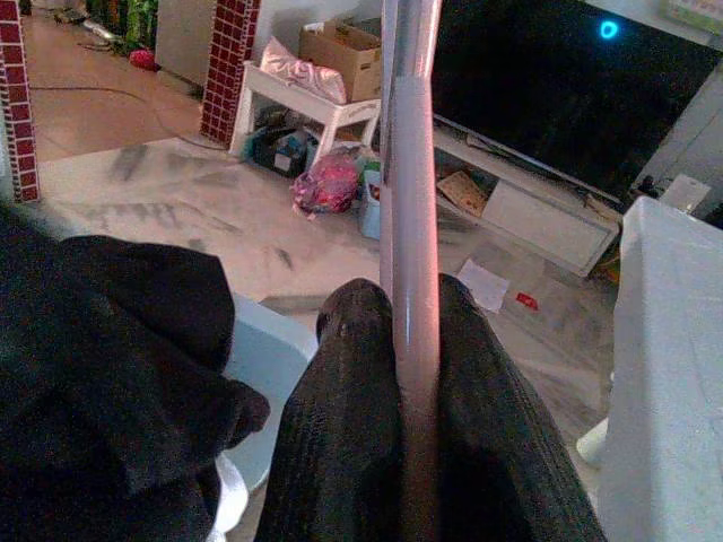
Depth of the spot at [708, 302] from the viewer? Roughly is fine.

46 centimetres

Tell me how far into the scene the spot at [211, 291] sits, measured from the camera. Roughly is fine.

33 centimetres

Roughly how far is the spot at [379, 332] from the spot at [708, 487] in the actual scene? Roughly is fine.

29 centimetres

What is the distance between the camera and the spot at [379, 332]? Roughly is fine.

7 centimetres

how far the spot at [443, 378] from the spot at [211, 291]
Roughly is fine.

29 centimetres

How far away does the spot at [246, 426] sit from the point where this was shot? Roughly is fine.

27 centimetres

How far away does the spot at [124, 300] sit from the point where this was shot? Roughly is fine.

30 centimetres

